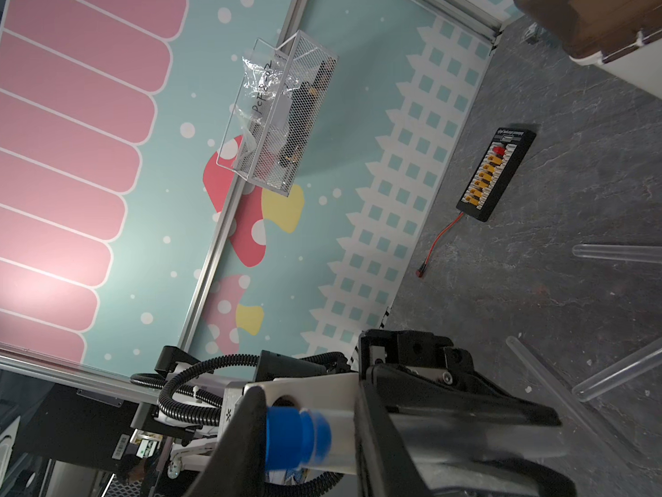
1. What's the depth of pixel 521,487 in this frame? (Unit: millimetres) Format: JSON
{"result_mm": 116}
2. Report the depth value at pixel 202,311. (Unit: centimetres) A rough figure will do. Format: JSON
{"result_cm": 70}
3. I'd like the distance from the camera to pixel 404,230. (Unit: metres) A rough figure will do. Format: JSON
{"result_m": 0.77}
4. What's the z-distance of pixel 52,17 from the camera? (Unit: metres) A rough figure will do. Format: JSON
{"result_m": 0.53}
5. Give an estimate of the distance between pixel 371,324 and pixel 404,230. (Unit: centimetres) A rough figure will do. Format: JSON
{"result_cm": 24}
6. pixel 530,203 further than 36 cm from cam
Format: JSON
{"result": true}
